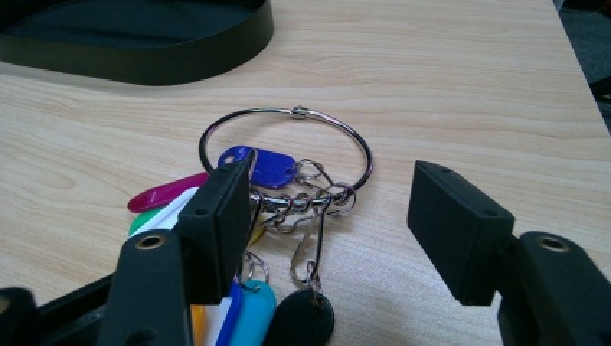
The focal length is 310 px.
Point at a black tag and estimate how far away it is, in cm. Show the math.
Position in the image: (301, 326)
Endpoints: (274, 317), (333, 317)
Span in pixels = 333 − 274 = 59 px
Physical span ≈ 2.2 cm
Distance from the camera = focal length × physical span ÷ span in pixels = 310 × 2.2 ÷ 59 = 11.6 cm
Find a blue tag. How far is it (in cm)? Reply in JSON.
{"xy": [274, 172], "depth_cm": 15.9}
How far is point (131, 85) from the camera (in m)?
0.237
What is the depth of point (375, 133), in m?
0.183
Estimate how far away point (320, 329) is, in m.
0.112
